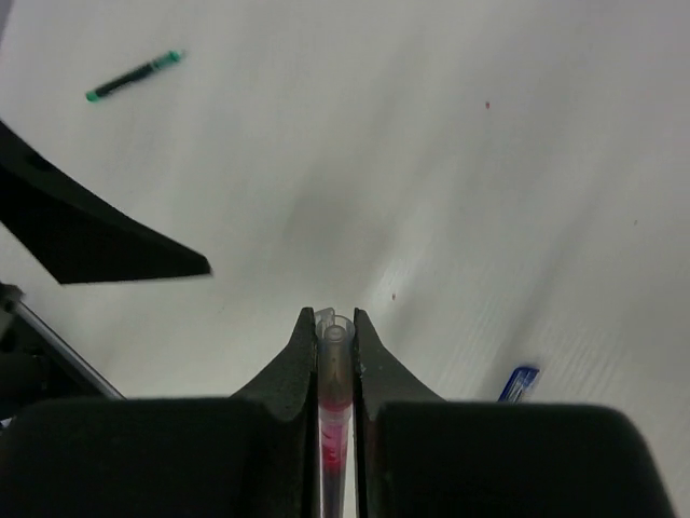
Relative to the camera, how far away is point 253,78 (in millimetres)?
337

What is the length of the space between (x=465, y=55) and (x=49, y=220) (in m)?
0.25

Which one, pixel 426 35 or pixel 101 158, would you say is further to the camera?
pixel 101 158

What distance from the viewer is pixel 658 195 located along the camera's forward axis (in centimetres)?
22.9

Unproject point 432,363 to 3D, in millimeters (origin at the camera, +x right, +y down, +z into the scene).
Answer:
(58, 67, 274)

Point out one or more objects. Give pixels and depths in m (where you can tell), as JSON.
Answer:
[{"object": "green pen", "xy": [135, 76], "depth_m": 0.385}, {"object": "red pen", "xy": [336, 372]}]

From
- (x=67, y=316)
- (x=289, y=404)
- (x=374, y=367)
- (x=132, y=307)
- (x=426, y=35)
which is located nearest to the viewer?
(x=289, y=404)

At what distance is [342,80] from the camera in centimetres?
30.6

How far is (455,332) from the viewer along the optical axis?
0.27 metres

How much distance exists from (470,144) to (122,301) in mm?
329

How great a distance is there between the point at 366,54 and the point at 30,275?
0.41 metres

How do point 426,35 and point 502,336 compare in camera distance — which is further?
point 426,35

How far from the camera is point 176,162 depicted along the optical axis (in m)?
0.37

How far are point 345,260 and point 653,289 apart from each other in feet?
0.60

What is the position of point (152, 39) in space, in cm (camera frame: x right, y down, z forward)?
(-17.5, -20.2, 38.2)

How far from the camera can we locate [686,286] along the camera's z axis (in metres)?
0.22

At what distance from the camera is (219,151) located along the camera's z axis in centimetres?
34.8

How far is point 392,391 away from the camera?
7.9 centimetres
